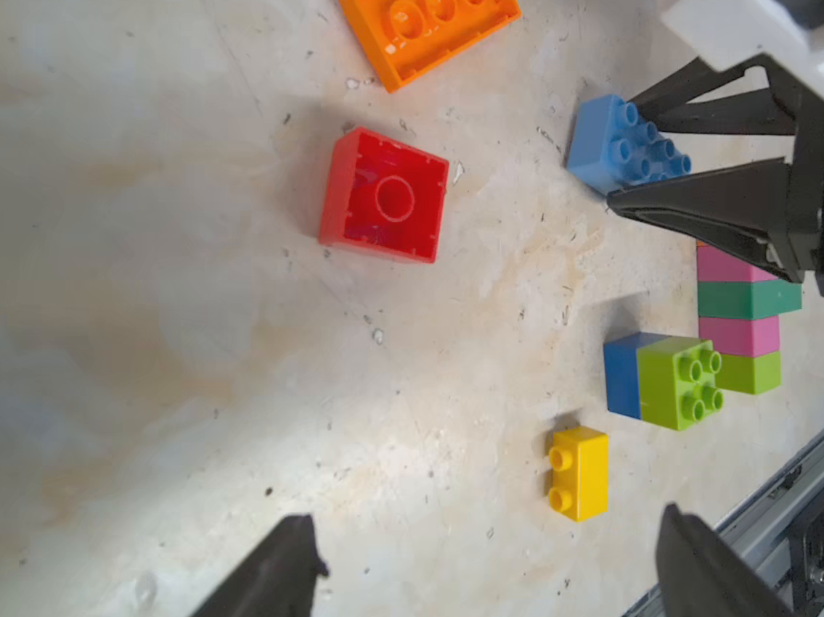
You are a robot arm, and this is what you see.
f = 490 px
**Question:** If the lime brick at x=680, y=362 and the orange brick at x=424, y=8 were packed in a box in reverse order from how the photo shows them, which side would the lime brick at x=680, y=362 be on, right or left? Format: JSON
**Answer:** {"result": "left"}

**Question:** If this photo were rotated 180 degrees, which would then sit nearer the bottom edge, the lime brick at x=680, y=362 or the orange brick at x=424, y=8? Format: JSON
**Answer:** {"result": "the orange brick"}

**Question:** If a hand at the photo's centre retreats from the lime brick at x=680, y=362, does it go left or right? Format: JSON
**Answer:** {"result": "left"}

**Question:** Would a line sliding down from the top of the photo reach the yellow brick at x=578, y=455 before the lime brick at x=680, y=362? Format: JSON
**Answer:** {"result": "no"}

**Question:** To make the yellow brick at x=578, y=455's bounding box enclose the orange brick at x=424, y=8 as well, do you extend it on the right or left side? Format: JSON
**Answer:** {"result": "left"}

